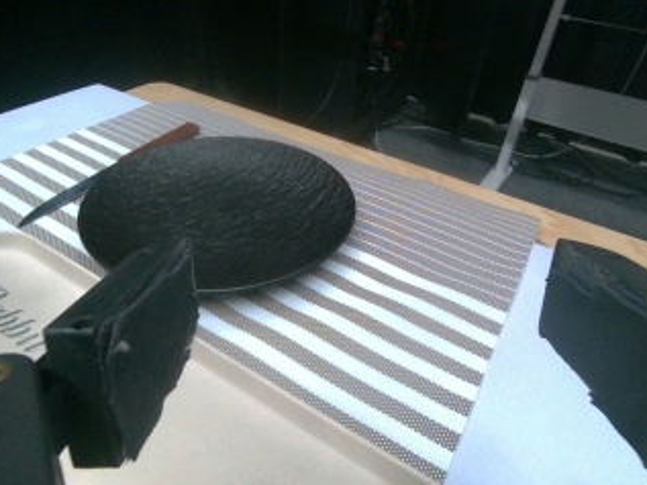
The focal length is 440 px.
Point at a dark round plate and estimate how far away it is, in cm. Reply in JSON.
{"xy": [239, 194], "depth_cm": 38.0}
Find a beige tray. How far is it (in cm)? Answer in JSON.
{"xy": [239, 435], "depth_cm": 22.3}
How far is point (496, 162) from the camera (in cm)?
168.4
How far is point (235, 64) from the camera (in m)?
1.54
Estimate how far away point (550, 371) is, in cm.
26.8
